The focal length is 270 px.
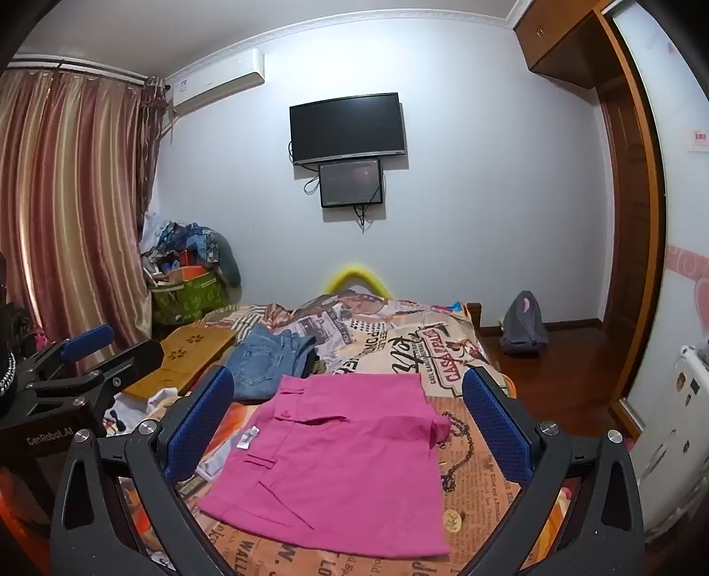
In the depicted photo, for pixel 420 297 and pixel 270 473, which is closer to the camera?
pixel 270 473

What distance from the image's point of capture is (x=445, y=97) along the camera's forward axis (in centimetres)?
138.3

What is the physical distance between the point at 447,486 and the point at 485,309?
1.694 m

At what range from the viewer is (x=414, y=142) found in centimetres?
152.6

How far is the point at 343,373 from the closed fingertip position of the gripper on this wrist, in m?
0.509

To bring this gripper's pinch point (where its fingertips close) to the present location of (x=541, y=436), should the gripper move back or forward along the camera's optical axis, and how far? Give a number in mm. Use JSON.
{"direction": "back", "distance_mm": 65}

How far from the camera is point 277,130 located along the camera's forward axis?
1631 mm

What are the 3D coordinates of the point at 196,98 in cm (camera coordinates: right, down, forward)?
(-120.1, -156.9, 153.1)

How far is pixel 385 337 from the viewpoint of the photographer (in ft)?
2.789

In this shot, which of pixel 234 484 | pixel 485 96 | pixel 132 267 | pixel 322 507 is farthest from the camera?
pixel 132 267

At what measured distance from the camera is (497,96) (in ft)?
4.262

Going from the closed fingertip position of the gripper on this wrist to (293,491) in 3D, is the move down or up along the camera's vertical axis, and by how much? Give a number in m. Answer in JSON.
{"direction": "down", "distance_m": 0.212}

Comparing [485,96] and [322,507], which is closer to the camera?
[322,507]

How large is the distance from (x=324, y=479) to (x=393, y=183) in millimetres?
1668

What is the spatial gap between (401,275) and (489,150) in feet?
3.507

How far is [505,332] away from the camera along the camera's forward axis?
5.105ft

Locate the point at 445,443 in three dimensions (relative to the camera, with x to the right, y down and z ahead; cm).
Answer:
(17.7, 27.0, 41.8)

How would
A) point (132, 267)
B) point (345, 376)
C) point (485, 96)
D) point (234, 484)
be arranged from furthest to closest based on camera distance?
point (132, 267)
point (485, 96)
point (345, 376)
point (234, 484)

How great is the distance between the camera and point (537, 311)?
151.5 cm

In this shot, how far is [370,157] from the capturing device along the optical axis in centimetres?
156.5

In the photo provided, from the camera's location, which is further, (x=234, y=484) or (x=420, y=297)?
(x=420, y=297)

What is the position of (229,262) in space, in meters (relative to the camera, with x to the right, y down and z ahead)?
(-0.856, -0.231, 1.866)

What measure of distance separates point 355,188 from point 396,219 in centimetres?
33.2

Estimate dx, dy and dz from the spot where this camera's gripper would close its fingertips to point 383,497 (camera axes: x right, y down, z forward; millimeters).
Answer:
(45, 220, 144)

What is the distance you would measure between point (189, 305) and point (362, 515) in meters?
1.756

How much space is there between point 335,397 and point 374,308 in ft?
1.747

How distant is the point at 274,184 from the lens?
1.755 metres
